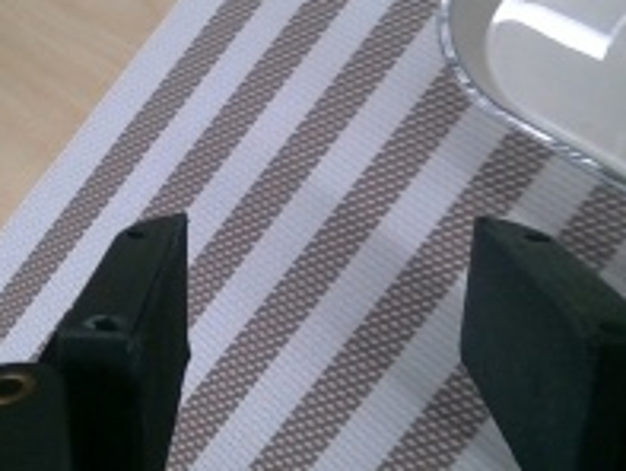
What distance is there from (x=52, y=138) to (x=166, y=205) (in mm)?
49

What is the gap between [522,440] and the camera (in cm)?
8.5

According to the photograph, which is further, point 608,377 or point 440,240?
point 440,240

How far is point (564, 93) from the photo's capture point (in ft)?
0.525

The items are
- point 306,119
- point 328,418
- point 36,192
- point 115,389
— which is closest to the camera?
point 115,389

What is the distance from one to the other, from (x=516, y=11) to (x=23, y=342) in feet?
0.513

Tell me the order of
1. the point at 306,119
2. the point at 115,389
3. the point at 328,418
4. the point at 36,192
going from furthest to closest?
1. the point at 36,192
2. the point at 306,119
3. the point at 328,418
4. the point at 115,389

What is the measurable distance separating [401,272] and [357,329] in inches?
0.66

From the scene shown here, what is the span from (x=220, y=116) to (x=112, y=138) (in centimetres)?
3.5

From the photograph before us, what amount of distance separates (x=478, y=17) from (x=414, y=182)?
0.042 meters

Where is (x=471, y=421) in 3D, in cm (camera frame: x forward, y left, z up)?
(15.0, -3.3, -3.9)

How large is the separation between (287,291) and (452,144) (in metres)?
0.053

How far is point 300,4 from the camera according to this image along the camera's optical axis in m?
0.192

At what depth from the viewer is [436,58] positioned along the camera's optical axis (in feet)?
0.572

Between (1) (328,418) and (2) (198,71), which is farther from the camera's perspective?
(2) (198,71)

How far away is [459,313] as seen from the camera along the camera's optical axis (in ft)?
0.517

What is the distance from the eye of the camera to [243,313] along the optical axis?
0.566 feet

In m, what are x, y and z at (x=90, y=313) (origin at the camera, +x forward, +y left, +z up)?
(0.074, 0.024, -0.008)

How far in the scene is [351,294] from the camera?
0.543 feet

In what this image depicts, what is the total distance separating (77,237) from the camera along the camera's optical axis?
19.4 cm

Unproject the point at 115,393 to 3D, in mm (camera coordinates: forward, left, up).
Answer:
(70, 20, -16)

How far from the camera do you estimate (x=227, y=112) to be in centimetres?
18.9

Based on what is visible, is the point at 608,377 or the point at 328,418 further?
the point at 328,418
